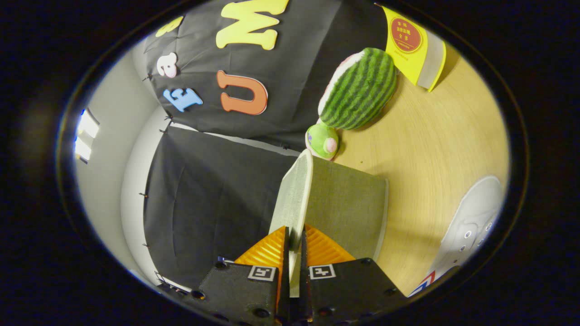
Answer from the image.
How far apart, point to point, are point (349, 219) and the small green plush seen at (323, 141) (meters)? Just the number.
0.34

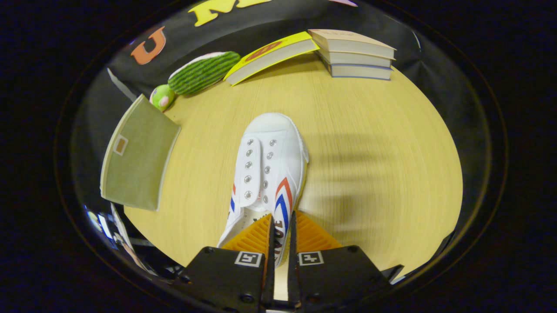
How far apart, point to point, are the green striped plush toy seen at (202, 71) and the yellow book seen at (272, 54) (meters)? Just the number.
0.23

